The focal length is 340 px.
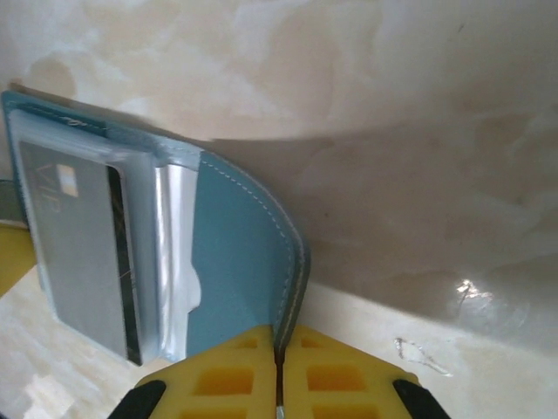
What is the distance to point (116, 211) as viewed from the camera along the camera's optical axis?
0.12 m

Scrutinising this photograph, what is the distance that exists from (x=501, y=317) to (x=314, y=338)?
50 millimetres

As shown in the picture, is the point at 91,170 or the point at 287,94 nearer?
the point at 287,94

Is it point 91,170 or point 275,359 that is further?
point 91,170

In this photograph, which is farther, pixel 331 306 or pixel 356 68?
pixel 331 306

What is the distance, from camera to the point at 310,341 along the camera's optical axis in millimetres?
80

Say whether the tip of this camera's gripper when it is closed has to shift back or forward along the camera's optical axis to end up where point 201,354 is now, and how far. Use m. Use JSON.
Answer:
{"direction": "back", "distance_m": 0.020}

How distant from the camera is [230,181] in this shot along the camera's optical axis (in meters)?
0.11

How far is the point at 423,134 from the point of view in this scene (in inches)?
3.20

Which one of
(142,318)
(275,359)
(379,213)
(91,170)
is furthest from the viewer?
(142,318)

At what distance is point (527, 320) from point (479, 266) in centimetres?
1.8

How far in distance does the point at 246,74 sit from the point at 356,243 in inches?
2.22

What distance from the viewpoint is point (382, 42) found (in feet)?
0.26

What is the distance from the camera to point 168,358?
15.0 cm

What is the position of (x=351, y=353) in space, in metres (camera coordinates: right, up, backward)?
(0.016, -0.030, -0.073)

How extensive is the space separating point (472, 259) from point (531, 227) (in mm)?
15

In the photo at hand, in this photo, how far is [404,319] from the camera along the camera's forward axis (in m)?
0.10

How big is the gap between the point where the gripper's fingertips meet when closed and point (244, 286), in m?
0.03

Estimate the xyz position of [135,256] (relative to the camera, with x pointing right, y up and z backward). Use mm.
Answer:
(-52, -15, -123)

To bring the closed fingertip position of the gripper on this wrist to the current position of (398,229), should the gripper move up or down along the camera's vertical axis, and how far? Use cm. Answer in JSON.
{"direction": "up", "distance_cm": 3.1}

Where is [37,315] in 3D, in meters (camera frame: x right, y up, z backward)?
(-0.145, -0.061, -0.204)

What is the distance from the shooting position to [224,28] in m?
0.09

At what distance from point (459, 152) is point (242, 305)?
8.0cm

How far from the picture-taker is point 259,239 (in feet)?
0.35

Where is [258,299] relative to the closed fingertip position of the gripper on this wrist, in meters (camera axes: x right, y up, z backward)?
(-0.007, 0.007, -0.018)

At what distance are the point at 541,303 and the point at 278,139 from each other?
0.08 m

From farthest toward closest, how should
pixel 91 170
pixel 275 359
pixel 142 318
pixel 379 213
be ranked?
pixel 142 318
pixel 91 170
pixel 379 213
pixel 275 359
